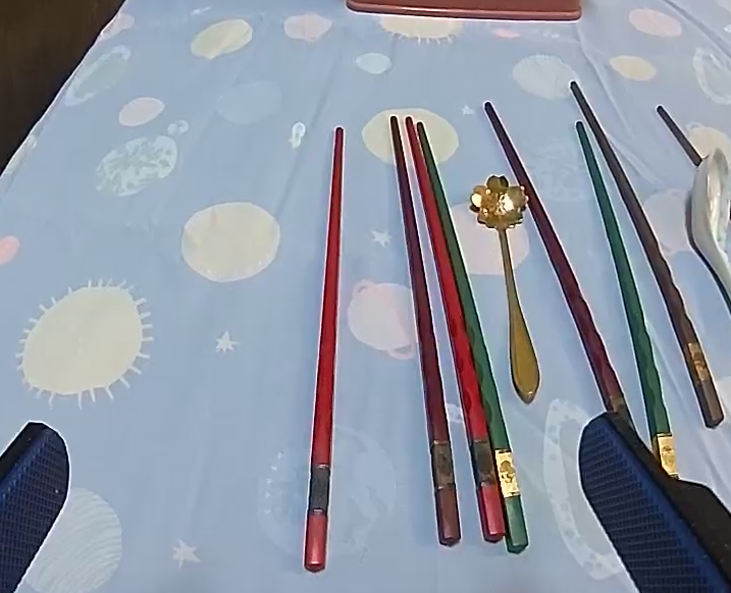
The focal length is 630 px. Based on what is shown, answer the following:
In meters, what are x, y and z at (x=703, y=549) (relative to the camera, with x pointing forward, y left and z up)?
(0.072, -0.047, -0.036)

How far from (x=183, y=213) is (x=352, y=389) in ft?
0.443

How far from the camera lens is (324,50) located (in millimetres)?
405

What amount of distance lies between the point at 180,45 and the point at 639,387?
14.92 inches

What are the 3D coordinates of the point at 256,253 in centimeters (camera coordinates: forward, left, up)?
(29.8, 5.2, 2.1)

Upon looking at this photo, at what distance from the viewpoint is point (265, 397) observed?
0.252 meters

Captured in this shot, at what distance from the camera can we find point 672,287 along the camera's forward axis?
0.275m

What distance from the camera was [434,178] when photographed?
322mm

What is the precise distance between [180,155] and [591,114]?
249 mm

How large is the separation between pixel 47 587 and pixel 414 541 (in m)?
0.140

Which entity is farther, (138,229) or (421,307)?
(138,229)

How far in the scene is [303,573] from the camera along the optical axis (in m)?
0.208

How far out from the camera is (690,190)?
31.7 cm

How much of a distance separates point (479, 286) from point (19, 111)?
61.9 cm

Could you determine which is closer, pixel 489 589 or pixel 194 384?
pixel 489 589

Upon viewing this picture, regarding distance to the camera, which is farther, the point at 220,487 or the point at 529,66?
the point at 529,66

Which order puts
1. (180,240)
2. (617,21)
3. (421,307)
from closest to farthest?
(421,307) < (180,240) < (617,21)

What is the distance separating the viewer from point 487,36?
0.414 metres

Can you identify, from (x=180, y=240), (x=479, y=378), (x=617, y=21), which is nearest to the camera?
(x=479, y=378)

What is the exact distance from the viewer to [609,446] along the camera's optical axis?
0.345 feet

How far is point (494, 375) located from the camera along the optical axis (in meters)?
0.256

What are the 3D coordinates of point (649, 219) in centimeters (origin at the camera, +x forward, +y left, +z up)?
(30.7, -15.1, 3.8)

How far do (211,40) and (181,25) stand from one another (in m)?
0.041
